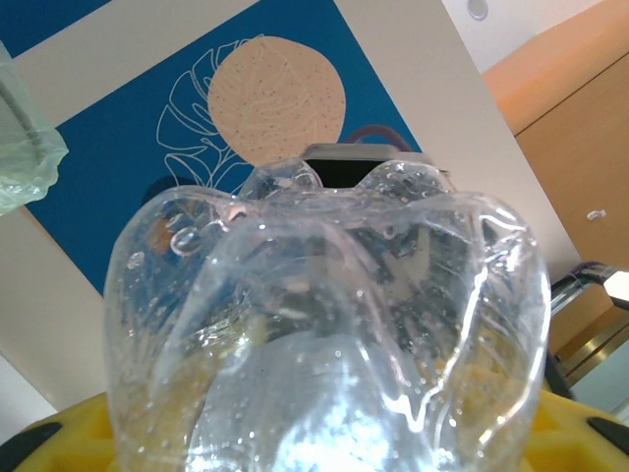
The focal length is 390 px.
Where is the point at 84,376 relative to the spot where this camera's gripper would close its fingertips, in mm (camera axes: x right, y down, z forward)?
(-392, 203, 553)

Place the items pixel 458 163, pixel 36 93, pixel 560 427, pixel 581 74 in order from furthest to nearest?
pixel 581 74, pixel 458 163, pixel 36 93, pixel 560 427

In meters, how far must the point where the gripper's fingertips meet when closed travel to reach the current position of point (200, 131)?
0.62

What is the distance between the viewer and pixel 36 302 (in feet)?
2.03

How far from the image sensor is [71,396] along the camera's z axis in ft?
2.12

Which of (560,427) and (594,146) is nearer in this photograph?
(560,427)

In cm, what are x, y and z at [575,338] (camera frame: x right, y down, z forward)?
(73.0, 29.0, 107.3)

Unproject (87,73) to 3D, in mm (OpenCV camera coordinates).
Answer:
(-357, -254, 600)

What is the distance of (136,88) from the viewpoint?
0.62m

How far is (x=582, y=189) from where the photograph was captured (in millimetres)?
1010

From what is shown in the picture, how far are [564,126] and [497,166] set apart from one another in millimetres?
372

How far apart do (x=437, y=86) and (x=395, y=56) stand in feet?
0.32

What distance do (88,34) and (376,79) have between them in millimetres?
476

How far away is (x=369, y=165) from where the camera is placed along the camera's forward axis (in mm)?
153

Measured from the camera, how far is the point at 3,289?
23.91 inches

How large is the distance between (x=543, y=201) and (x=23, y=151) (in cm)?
86.6

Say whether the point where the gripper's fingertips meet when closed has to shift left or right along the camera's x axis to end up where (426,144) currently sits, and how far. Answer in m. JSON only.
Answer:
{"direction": "right", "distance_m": 0.208}

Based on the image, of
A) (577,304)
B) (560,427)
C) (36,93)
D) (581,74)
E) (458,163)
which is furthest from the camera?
(577,304)

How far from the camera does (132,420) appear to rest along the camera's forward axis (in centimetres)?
6.5

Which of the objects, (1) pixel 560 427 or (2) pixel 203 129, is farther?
(2) pixel 203 129

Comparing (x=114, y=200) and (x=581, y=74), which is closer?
(x=114, y=200)

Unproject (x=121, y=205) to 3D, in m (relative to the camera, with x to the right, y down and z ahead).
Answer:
(-0.318, -0.050, 0.632)

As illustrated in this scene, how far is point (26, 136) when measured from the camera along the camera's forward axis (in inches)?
14.18

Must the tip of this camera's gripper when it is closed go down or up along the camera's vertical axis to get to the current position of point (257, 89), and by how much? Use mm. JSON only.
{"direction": "up", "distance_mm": 283}

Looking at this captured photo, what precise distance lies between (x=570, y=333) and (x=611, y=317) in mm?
127

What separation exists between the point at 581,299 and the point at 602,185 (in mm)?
314

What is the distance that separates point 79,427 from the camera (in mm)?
62
